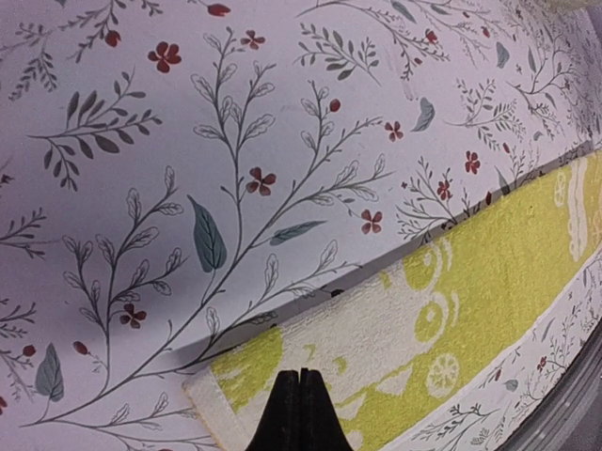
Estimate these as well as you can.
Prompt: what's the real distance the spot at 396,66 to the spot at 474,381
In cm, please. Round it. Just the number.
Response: 23

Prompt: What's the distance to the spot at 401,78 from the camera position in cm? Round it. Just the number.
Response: 18

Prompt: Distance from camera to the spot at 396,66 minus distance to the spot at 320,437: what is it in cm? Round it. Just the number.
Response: 12

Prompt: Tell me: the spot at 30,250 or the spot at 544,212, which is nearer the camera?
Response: spot at 30,250

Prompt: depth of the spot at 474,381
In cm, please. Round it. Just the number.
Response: 20

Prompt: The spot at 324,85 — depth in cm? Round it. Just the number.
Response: 16

